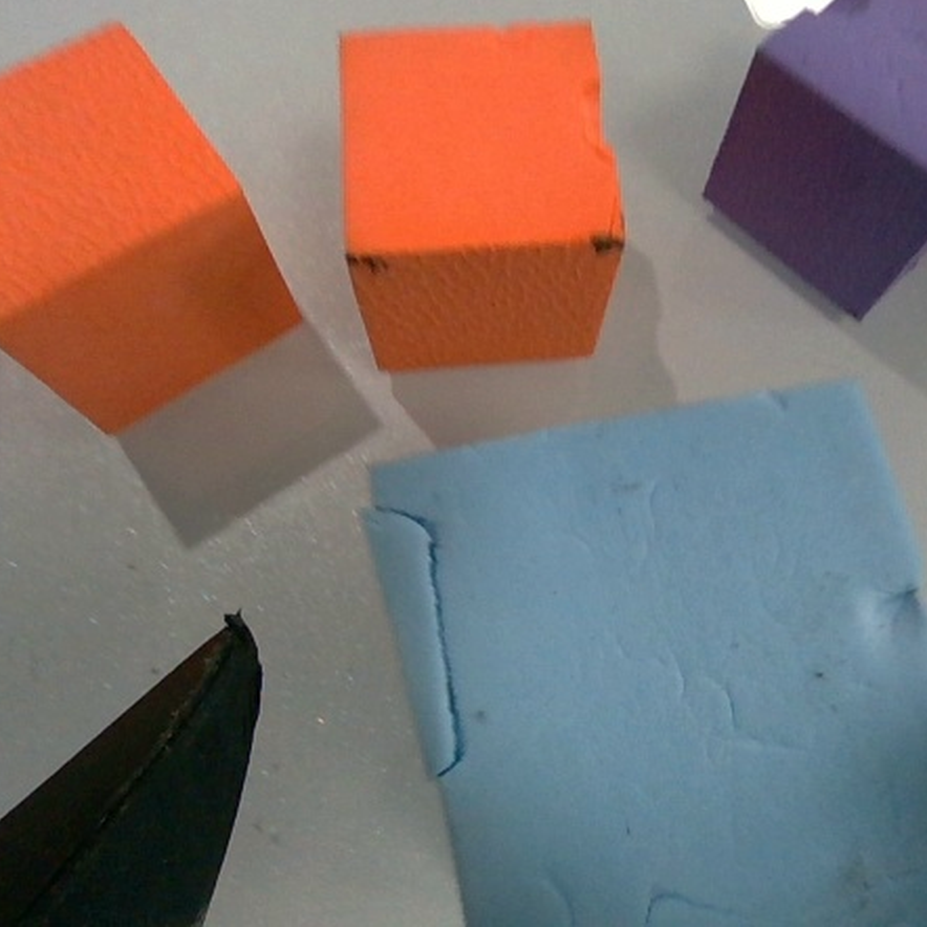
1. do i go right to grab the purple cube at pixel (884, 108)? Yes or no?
yes
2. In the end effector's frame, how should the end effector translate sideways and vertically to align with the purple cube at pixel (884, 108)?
7.7cm to the right and 4.0cm up
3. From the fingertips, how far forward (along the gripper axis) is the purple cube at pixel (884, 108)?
12.0cm
